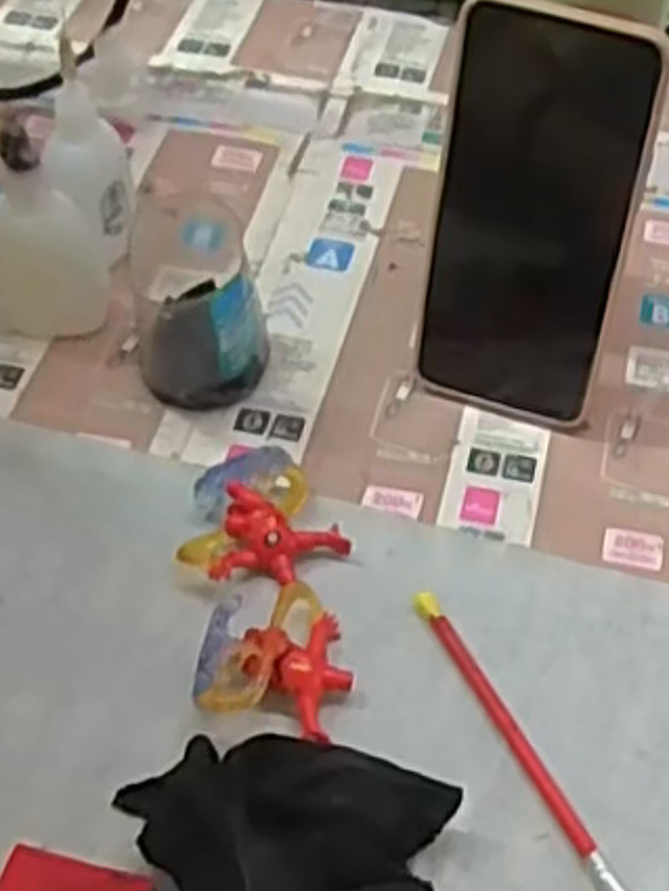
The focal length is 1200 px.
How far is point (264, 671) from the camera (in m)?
0.396
